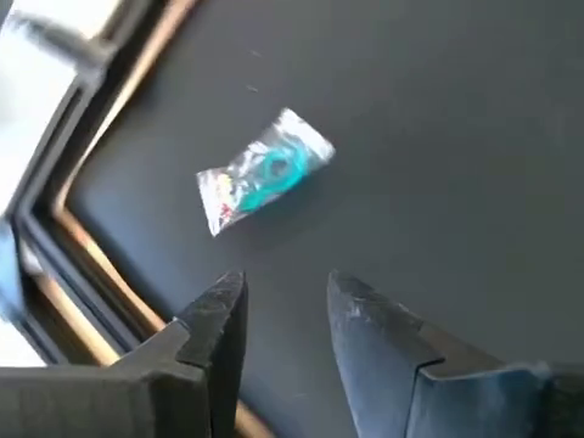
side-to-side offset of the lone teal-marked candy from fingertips 0.5 centimetres left
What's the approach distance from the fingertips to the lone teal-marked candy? 10.4 centimetres
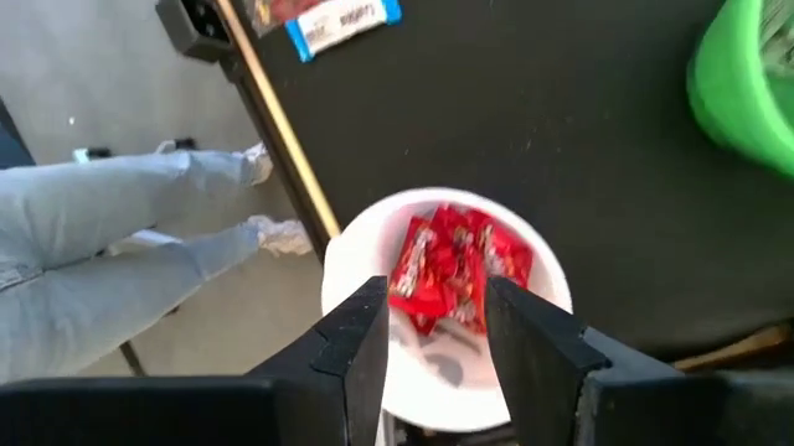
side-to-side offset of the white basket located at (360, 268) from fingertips 4.2 centimetres left
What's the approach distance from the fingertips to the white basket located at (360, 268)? 15.9 centimetres
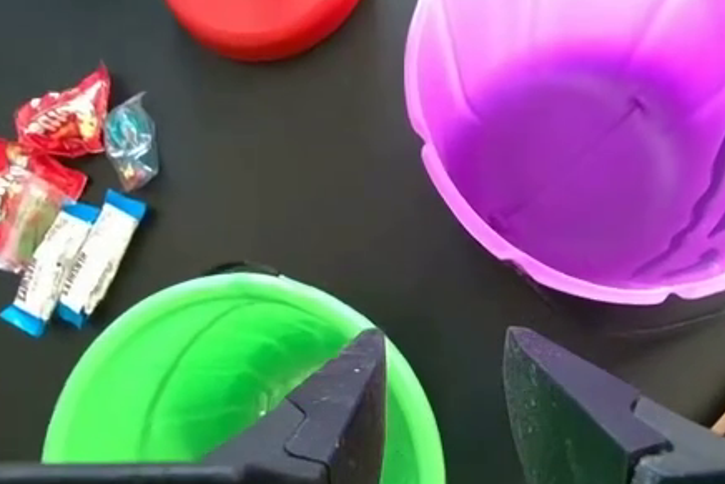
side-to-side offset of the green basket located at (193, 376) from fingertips 12.6 centimetres left
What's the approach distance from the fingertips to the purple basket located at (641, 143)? 23.5 centimetres
